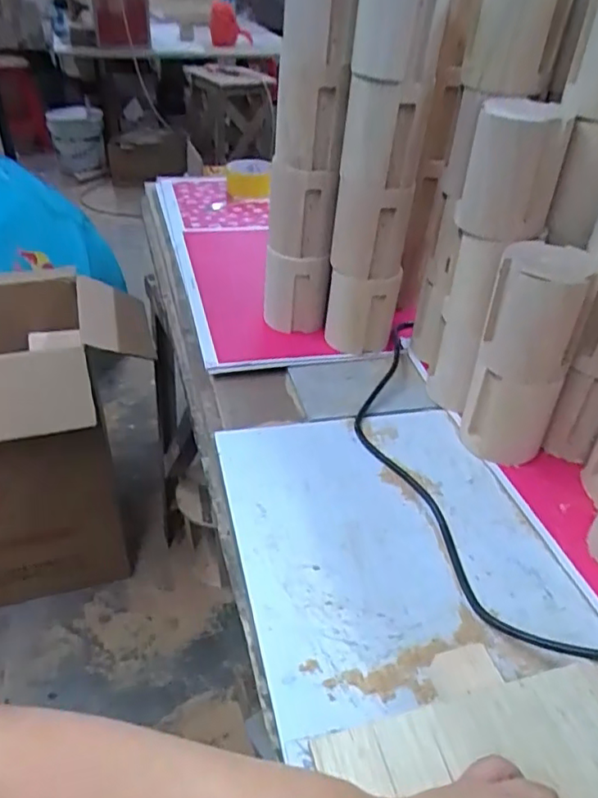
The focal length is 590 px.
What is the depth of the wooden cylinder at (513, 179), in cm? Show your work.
Edge pixels: (529, 99), (493, 241)
True span ≈ 13.3 cm
Span in pixels = √((529 - 493)² + (241 - 99)²) = 146 px
Distance from the camera = focal length · true span / span in pixels = 590 · 13.3 / 146 = 53.7 cm
